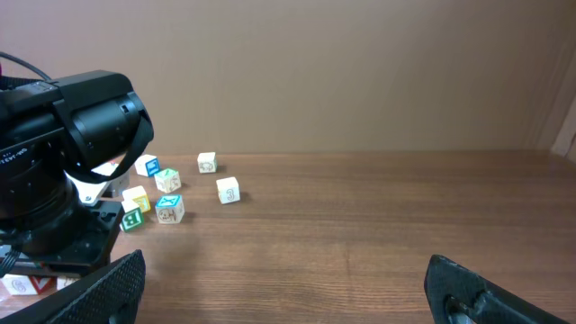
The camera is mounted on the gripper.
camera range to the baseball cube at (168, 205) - 40.9 centimeters
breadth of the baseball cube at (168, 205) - 3.8 centimeters
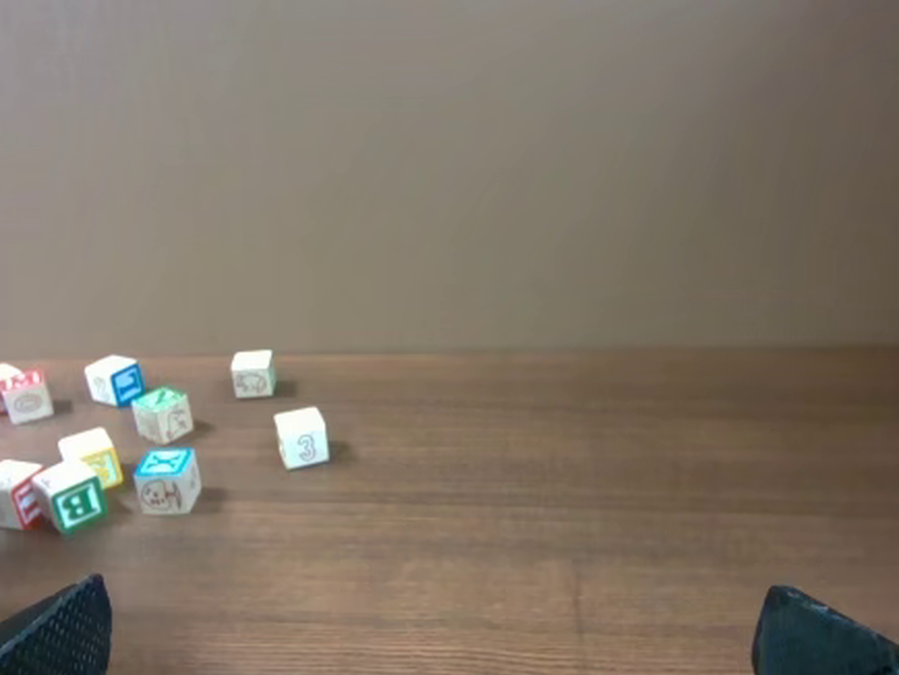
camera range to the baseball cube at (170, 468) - 41.2 centimeters
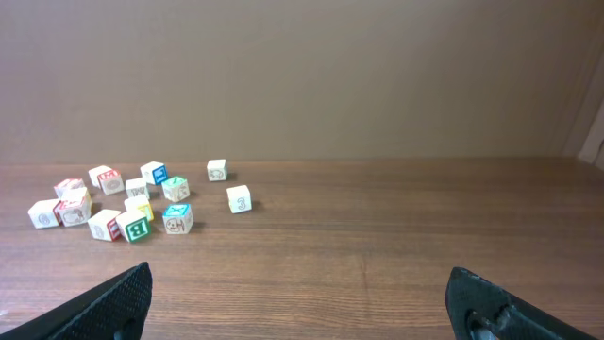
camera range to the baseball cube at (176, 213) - 41.1 centimeters
